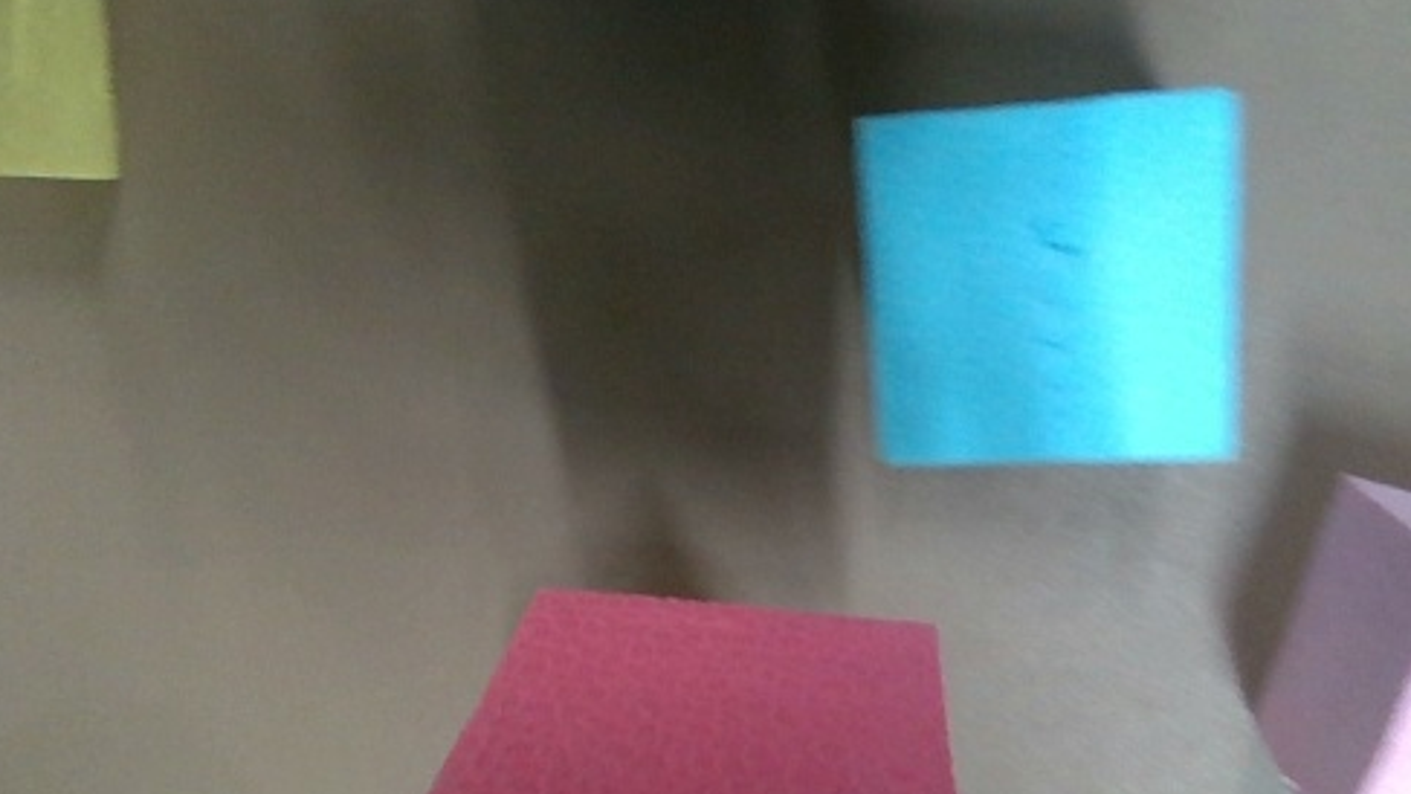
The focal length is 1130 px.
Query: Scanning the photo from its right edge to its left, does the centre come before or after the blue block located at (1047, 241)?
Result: after
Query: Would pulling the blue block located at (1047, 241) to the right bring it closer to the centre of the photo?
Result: no
